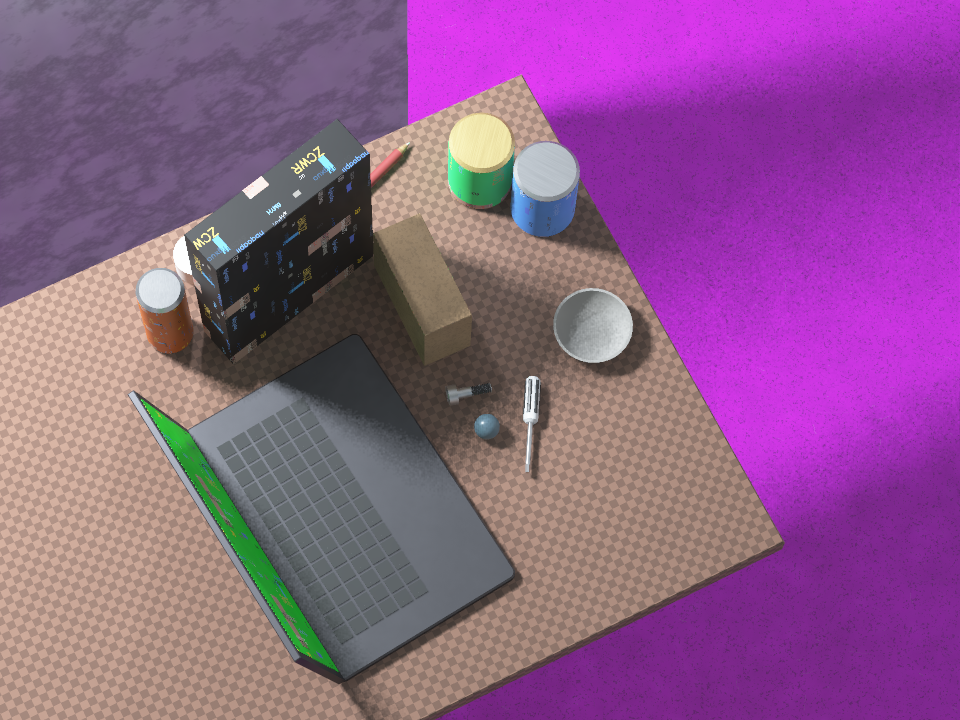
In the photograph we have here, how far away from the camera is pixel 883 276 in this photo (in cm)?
402.6

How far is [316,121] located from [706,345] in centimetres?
65.9

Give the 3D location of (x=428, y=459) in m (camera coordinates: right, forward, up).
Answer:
(-0.057, 3.010, -0.110)

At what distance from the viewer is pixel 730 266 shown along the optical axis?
402.6 cm

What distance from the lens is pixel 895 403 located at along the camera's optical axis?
395.8 cm

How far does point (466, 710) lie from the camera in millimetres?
3788

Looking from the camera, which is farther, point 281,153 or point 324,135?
point 281,153

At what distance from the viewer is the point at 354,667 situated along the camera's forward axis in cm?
292.7

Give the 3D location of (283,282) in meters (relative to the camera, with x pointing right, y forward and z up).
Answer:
(-0.214, 2.961, 0.084)

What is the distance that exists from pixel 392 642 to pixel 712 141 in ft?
4.57

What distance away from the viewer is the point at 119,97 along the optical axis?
3.50m

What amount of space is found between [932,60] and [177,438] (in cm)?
170.1

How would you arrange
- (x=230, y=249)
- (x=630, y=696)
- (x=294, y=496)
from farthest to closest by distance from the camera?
(x=630, y=696) > (x=294, y=496) > (x=230, y=249)

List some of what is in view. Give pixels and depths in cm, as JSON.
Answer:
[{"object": "box", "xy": [283, 241], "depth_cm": 286.2}]

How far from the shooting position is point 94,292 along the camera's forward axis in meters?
3.08

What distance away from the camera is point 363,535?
2.98 meters

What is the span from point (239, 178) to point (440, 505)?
1.05 metres
